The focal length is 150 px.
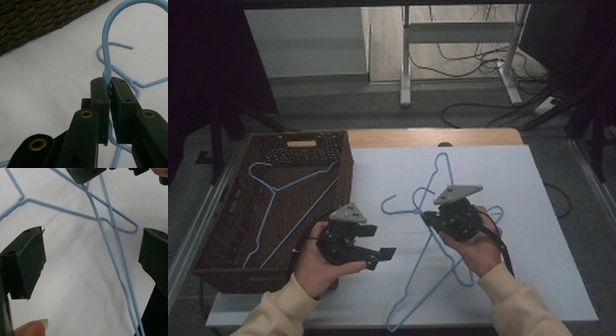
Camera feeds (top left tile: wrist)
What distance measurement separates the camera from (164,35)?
265 mm

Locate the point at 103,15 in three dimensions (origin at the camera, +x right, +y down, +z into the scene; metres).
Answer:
(0.039, -0.137, 0.299)

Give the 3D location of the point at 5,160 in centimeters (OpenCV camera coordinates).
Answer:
(-9.1, 8.9, 18.2)

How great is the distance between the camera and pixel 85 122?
0.065m

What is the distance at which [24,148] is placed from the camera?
5.7 cm

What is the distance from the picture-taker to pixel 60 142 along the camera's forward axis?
0.210 feet

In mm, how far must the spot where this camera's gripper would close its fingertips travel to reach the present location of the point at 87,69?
130

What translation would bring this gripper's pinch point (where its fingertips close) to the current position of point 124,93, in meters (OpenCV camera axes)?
(0.007, -0.001, -0.029)

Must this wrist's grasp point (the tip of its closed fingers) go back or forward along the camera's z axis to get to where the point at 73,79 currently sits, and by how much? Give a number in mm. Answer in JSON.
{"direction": "forward", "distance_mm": 119}

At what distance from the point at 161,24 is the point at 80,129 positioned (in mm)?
295

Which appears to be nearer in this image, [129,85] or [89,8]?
[129,85]

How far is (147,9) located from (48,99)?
264 mm

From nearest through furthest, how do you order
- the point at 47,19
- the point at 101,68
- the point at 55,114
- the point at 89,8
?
the point at 55,114, the point at 101,68, the point at 47,19, the point at 89,8

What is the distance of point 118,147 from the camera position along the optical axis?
0.180 meters

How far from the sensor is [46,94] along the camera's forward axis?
22.1 centimetres

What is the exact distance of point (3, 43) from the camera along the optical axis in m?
0.240

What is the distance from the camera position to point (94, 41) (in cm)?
26.6

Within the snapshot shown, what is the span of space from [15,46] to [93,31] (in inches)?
5.42

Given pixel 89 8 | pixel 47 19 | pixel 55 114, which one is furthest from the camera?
pixel 89 8

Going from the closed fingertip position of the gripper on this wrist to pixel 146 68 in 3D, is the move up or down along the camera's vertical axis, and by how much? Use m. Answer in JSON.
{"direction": "up", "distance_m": 0.030}

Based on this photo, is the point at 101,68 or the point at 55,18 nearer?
the point at 101,68

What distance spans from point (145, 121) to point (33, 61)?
22.2cm

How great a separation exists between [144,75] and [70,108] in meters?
0.121

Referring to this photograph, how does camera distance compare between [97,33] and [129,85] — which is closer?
[129,85]

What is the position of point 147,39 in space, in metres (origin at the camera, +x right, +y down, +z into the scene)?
(0.112, -0.079, 0.263)

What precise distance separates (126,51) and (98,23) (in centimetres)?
8.3

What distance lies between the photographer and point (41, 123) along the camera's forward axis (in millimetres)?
201
